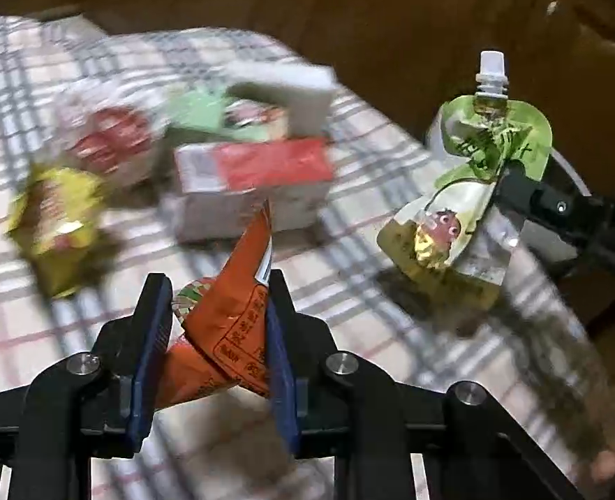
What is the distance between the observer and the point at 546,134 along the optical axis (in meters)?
0.221

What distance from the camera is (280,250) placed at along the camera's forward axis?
0.839ft

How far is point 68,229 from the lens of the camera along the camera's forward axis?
0.567ft

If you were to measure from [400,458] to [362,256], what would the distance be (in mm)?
215

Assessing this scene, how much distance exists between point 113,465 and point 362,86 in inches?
32.06

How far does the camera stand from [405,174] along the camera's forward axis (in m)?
0.333

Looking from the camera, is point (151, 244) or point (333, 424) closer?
point (333, 424)

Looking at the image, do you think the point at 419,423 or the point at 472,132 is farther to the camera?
the point at 472,132

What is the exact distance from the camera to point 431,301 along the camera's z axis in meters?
0.253

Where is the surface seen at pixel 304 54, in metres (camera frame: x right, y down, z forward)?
(0.005, -0.412, 0.860)

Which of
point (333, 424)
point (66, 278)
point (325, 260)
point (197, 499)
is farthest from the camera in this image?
point (325, 260)

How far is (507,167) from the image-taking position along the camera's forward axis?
22.4 cm

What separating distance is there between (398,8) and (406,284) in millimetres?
629

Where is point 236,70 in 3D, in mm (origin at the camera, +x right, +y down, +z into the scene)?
(-47, -124, 279)

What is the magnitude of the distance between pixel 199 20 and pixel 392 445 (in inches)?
44.46

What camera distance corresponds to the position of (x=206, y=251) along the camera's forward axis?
0.236 m

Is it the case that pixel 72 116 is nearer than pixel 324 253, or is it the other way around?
pixel 72 116

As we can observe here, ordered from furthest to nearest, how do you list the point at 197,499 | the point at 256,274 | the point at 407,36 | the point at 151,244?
the point at 407,36
the point at 151,244
the point at 197,499
the point at 256,274

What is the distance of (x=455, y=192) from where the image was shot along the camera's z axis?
9.24 inches

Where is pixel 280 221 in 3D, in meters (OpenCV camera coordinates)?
(-0.016, -0.017, 0.251)

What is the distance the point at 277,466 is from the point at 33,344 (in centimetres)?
12.3

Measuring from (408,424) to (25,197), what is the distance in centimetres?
17.6

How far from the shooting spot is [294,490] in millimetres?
166
